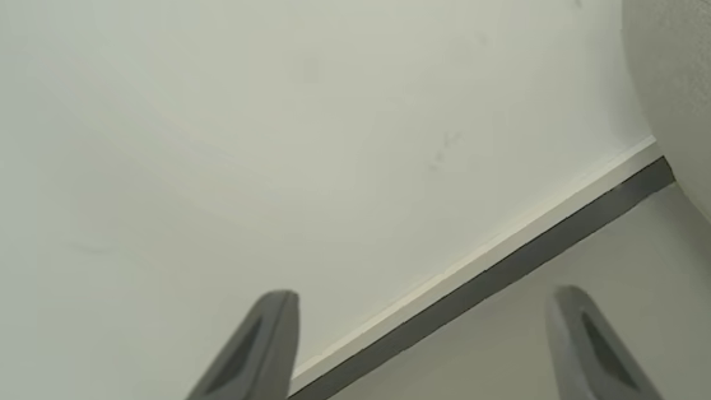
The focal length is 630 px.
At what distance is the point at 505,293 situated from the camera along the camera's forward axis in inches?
29.76

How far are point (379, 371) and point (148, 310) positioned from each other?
0.29 m

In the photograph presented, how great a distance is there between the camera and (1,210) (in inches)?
27.61

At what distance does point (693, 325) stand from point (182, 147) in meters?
0.53

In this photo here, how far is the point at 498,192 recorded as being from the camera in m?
0.70

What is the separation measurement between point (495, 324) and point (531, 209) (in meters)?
0.15

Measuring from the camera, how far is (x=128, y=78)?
634 millimetres

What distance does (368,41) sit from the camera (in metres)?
0.61

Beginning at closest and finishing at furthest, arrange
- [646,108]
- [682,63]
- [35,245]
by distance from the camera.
[682,63]
[646,108]
[35,245]

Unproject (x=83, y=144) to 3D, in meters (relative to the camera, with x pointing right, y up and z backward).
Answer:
(-0.261, 0.051, -0.666)

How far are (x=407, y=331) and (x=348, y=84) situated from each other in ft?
1.08

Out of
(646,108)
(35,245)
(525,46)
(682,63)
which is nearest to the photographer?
(682,63)

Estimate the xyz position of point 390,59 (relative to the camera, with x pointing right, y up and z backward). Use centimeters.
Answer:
(3.6, 13.2, -62.3)

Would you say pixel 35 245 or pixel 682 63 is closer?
pixel 682 63

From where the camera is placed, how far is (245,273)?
0.74 metres

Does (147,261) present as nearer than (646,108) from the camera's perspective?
No

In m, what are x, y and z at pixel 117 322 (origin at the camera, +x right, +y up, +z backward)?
(-0.279, -0.148, -0.775)

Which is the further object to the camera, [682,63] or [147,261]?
[147,261]

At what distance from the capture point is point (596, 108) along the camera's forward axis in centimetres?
64.6

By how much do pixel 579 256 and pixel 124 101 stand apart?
19.94 inches

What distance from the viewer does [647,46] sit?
1.410 feet

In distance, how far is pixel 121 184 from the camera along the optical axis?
0.69 meters

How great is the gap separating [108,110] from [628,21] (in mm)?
474
